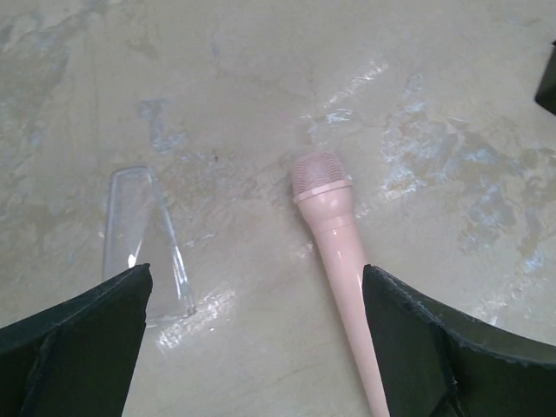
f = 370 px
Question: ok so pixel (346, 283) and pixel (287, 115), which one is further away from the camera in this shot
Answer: pixel (287, 115)

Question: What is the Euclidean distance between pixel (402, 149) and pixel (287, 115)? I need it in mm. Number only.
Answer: 109

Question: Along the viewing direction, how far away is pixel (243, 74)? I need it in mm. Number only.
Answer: 353

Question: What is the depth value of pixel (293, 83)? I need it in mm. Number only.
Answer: 350

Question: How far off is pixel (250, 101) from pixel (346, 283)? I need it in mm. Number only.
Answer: 186

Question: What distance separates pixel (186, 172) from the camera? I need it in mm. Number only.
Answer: 339

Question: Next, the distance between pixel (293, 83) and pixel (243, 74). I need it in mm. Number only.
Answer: 48

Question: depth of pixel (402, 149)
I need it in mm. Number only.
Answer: 338

